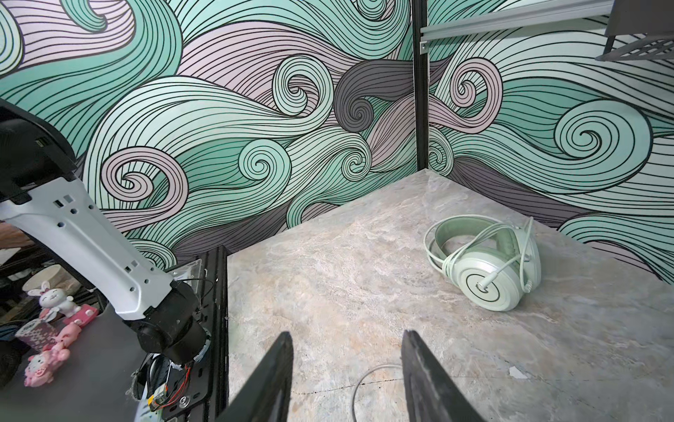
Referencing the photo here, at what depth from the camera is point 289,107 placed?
64.8 centimetres

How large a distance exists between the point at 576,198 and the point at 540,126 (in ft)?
0.523

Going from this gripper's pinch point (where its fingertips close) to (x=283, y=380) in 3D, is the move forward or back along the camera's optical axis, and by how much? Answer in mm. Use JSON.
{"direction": "back", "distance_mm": 17}

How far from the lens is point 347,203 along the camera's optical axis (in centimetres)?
77.7

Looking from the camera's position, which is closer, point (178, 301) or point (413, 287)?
point (178, 301)

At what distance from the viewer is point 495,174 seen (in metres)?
0.649

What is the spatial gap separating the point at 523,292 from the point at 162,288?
56.7cm

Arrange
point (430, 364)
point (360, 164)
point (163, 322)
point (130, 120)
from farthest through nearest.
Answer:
point (360, 164) > point (130, 120) > point (163, 322) > point (430, 364)

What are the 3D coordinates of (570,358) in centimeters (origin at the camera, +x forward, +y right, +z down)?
(33.7, 31.8, 20.2)

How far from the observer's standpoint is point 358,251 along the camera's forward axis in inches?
23.38

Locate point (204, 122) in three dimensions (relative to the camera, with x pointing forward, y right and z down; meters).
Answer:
(0.582, -0.350, -0.196)

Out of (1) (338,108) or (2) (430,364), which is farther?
(1) (338,108)

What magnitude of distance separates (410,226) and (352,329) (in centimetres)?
29.8

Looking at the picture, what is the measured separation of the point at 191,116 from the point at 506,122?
759 millimetres

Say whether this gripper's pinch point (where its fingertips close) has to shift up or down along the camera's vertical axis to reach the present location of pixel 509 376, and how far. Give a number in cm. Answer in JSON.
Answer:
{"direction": "down", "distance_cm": 17.2}

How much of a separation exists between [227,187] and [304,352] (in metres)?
0.464

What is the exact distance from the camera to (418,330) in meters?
0.411

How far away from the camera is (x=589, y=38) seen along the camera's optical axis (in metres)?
0.396

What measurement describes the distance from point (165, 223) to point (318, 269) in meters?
0.440

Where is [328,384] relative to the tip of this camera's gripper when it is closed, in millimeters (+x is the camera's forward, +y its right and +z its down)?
(277, -28, 208)

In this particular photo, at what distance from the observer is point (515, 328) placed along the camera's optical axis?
1.255 feet

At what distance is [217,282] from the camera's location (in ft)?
1.960

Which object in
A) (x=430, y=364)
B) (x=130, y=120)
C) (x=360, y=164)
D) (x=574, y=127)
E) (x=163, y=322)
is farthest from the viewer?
(x=360, y=164)

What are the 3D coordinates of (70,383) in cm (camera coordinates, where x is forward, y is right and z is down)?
(45.7, -53.3, 31.5)

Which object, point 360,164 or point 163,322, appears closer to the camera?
point 163,322

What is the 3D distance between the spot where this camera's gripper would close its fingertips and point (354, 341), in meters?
0.364

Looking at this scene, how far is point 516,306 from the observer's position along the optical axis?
0.411 meters
